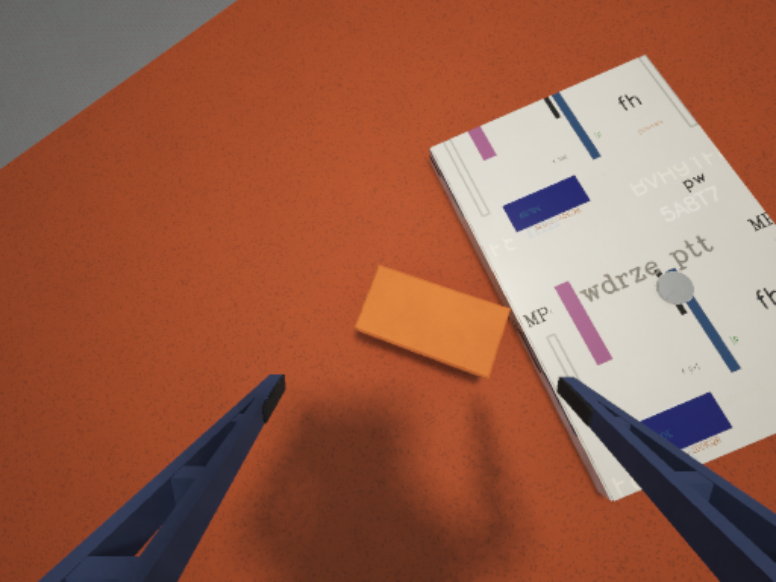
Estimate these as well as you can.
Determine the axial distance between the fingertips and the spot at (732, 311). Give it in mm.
about 88 mm
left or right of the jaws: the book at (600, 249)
right
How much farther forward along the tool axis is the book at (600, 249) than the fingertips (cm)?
about 11.2 cm
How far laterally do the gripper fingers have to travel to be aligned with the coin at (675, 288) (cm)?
15.8 cm to the right
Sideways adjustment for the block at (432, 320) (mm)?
15 mm to the right
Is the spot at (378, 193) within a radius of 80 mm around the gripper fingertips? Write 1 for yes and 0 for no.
0
